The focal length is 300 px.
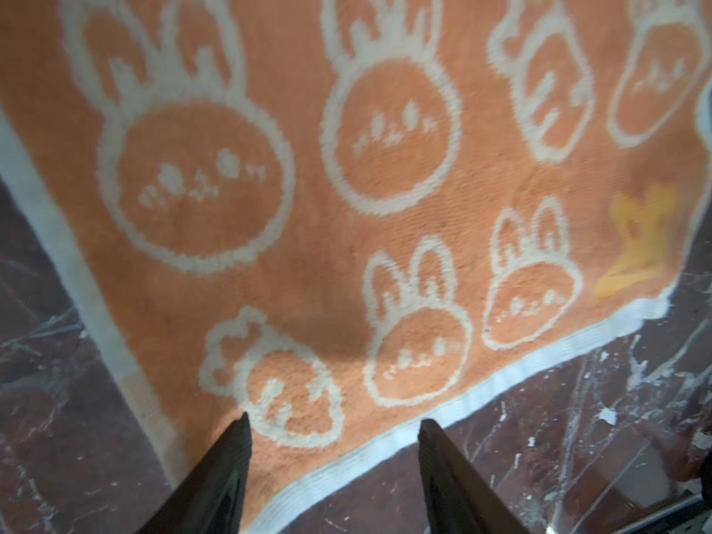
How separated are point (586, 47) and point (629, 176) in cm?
5.8

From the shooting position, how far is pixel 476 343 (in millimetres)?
137

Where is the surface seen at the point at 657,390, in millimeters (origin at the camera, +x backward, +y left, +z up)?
(-245, -226, -87)

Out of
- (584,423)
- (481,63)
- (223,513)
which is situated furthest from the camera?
(584,423)

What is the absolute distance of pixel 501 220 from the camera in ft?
0.40

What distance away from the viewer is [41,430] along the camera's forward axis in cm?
8.8

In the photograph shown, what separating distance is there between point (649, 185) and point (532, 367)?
0.09 meters

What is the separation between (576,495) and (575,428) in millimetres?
79

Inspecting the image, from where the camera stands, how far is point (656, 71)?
12.5 centimetres

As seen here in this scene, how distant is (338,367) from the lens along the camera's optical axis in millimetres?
115

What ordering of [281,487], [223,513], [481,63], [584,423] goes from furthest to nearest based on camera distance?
[584,423] → [281,487] → [481,63] → [223,513]

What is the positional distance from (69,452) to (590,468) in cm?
32.6

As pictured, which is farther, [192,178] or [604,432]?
[604,432]

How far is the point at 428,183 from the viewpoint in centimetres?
10.5

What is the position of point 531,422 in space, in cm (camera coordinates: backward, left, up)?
(-19.3, -10.7, -8.9)

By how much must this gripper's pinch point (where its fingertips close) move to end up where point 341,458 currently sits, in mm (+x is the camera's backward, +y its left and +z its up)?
(-33, -1, -25)

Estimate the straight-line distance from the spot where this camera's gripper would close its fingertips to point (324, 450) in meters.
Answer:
0.04

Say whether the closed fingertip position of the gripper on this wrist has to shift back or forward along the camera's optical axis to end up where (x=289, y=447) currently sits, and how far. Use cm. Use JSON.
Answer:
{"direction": "forward", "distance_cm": 2.2}

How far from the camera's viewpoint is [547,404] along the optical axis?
0.19 m

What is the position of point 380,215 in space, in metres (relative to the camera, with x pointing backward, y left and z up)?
(-0.103, -0.008, 0.016)

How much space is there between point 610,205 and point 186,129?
167mm

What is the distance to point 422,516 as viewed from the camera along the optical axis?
0.599ft

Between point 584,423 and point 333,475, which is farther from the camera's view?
point 584,423

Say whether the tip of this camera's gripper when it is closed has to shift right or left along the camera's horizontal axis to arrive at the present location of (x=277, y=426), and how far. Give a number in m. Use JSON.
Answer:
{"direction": "left", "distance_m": 0.022}

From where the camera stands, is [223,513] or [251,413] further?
[251,413]

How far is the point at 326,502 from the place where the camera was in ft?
0.48

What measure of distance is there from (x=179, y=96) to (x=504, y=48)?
10.0cm
